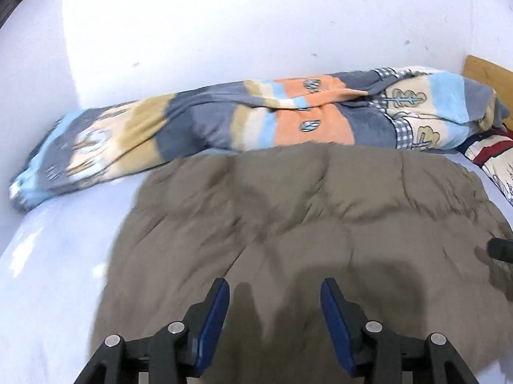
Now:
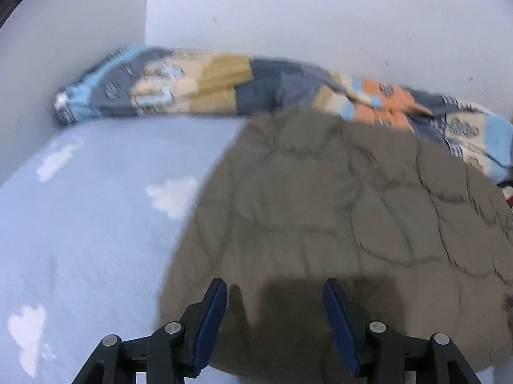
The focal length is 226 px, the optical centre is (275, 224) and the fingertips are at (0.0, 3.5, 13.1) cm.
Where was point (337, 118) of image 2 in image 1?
[226, 158]
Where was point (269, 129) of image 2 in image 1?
[156, 190]
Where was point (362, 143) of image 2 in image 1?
[254, 183]
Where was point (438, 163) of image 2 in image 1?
[354, 172]
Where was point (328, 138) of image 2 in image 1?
[213, 188]
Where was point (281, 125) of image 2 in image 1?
[166, 183]
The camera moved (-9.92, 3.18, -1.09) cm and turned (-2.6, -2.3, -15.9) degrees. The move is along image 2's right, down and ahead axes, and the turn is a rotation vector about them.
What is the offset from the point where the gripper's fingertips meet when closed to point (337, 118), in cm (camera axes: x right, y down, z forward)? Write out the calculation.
In image 1: (226, 158)
Lens distortion: too large to triangulate
Depth ~ 24.4 cm
Right of the camera ~ 7.4 cm
Down from the camera ~ -12.8 cm
From the fingertips = (right, down, depth) - fingertips = (7.4, -12.8, 24.4) - (0.0, 3.5, 13.1) = (7.4, -16.3, 11.3) cm
Would the fingertips close on that exact spot? no
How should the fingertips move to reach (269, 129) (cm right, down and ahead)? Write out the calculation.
In image 1: (156, 190)
Lens distortion: too large to triangulate
Depth ~ 24.7 cm
Right of the camera ~ -0.6 cm
Down from the camera ~ -11.2 cm
From the fingertips = (right, down, depth) - fingertips = (-0.6, -11.2, 24.7) - (0.0, 3.5, 13.1) = (-0.6, -14.7, 11.6) cm
Would the fingertips close on that exact spot? no
